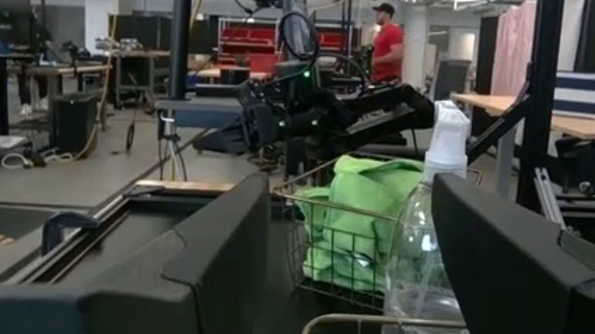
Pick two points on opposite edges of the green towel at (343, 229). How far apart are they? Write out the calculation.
Real size ~ 16.6 cm
Edges: (325, 282), (367, 160)
Size in the image = sqrt((367 - 325)**2 + (282 - 160)**2) = 129 px
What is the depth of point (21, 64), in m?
4.640
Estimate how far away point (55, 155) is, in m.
4.526
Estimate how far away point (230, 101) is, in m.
1.240
